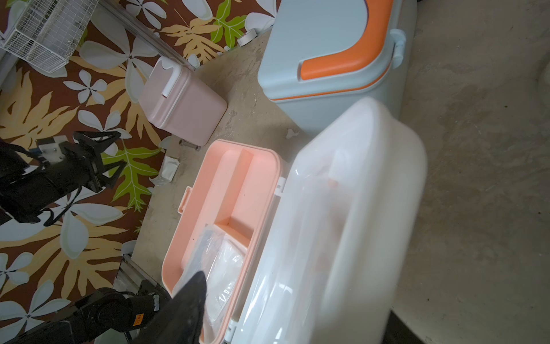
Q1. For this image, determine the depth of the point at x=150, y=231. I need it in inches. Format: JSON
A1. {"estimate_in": 24.7}

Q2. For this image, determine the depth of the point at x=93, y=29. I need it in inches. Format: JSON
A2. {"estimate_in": 24.4}

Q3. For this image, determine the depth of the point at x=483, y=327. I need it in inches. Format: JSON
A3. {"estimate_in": 7.3}

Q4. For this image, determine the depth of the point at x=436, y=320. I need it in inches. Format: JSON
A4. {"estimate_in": 8.0}

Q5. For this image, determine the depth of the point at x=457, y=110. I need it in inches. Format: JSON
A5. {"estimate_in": 9.7}

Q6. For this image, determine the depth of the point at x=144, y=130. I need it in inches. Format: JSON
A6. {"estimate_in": 29.1}

